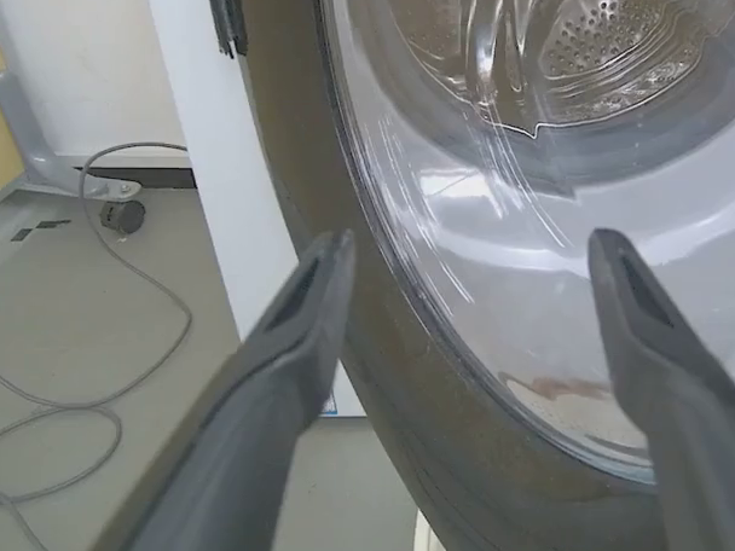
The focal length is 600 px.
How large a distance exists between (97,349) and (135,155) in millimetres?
414

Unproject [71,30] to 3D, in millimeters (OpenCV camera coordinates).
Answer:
(-467, -390, 990)

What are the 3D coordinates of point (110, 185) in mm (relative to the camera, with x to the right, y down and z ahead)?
(-431, -156, 1084)

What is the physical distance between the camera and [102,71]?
103.1cm

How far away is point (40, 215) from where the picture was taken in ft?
3.725

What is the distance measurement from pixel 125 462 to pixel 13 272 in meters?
0.472

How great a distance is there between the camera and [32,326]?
912mm

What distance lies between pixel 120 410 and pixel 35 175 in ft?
1.741

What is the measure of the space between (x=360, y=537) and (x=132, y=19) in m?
0.827

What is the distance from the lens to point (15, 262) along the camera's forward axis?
41.14 inches

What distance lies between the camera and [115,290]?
953 millimetres

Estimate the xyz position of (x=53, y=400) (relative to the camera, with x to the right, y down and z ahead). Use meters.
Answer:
(-0.370, 0.147, 0.797)

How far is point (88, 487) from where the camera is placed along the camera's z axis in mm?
693

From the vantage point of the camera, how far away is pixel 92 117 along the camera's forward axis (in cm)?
109.3

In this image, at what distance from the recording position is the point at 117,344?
85.9 centimetres

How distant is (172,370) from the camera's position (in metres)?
0.810
